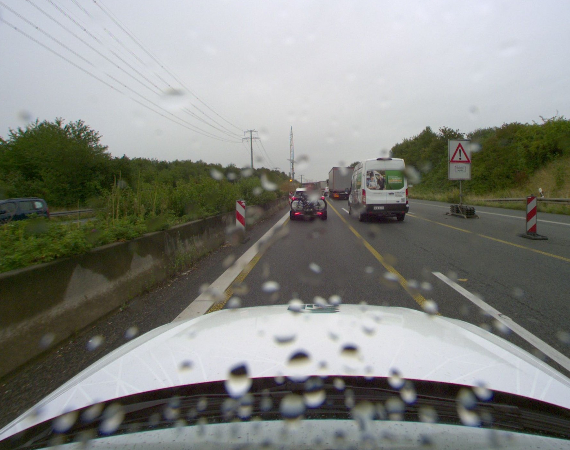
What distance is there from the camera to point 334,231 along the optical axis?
1094cm

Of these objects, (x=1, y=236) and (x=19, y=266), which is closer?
(x=19, y=266)

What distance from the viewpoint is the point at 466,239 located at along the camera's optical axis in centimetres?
868

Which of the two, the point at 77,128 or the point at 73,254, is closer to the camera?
the point at 73,254

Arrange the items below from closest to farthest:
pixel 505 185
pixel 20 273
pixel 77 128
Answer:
pixel 20 273 < pixel 505 185 < pixel 77 128

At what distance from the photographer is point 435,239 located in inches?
341

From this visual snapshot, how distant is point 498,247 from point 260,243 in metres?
6.03

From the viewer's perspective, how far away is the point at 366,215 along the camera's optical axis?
13.2m

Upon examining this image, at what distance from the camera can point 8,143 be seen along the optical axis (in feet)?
111

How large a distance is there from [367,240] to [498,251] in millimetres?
3193

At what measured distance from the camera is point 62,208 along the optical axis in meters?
19.5

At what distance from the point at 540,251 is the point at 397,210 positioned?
6.05 metres

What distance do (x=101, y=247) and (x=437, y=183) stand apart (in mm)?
42450

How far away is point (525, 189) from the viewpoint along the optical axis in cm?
2437

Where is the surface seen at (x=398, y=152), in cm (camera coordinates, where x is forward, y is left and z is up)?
(7538, -2890, 1812)

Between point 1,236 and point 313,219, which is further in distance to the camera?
point 313,219

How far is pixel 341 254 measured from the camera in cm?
717

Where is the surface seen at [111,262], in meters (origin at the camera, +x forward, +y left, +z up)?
(4.42, 2.26, -0.47)

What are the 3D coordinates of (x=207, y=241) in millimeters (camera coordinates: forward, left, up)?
(7807, 1826, -368)

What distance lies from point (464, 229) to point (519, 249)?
345 centimetres

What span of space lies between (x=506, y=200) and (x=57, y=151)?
38.3 meters

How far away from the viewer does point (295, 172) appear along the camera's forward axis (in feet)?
194

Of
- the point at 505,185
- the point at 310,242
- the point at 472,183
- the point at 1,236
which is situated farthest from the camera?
the point at 472,183
